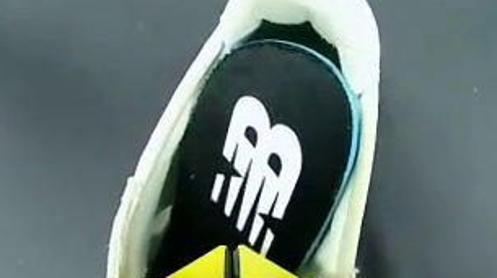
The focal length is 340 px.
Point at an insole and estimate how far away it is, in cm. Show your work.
Position in the image: (268, 145)
Edges: (180, 149), (343, 189)
Span in pixels = √((343 - 180)² + (189 - 149)²) = 168 px
True span ≈ 5.6 cm
Depth = focal length × true span / span in pixels = 340 × 5.6 / 168 = 11.3 cm
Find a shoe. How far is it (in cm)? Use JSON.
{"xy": [274, 99], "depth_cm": 10.5}
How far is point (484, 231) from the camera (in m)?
0.170
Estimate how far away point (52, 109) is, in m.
0.209
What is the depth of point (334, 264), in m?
0.095
